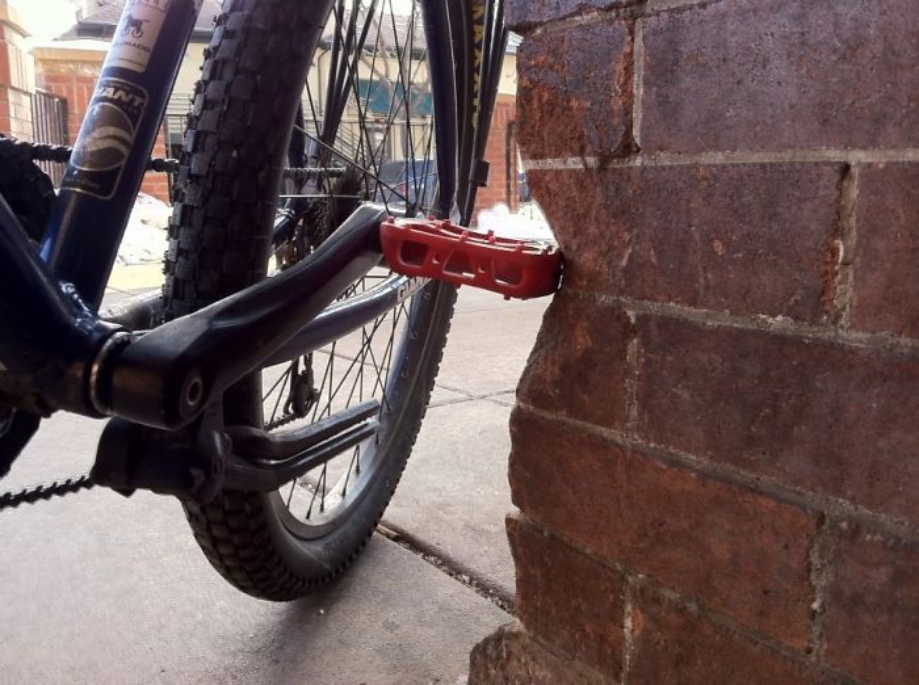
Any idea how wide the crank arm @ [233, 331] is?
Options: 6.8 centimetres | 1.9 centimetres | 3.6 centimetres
3.6 centimetres
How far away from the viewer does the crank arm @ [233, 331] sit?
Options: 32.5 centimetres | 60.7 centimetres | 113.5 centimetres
60.7 centimetres
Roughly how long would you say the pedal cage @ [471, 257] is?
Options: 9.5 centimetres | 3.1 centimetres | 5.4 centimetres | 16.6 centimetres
9.5 centimetres
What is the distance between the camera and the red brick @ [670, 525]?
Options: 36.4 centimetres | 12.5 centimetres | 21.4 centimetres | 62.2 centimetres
62.2 centimetres
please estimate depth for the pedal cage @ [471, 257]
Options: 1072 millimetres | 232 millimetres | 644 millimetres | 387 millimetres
644 millimetres
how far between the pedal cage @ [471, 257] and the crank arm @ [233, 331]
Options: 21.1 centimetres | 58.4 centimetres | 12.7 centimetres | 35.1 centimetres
12.7 centimetres
